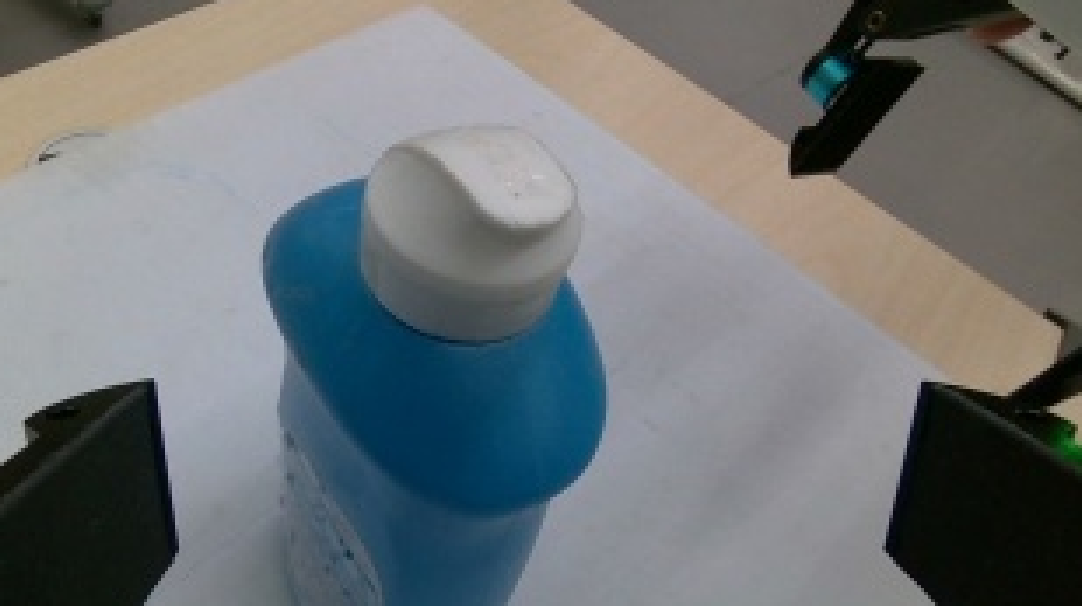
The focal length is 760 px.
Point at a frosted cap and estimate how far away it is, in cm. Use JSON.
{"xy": [470, 239], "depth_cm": 10.2}
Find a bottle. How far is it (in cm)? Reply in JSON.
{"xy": [442, 383], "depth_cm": 11.8}
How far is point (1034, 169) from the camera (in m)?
1.672
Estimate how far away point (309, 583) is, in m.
0.228
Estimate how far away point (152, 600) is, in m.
0.253
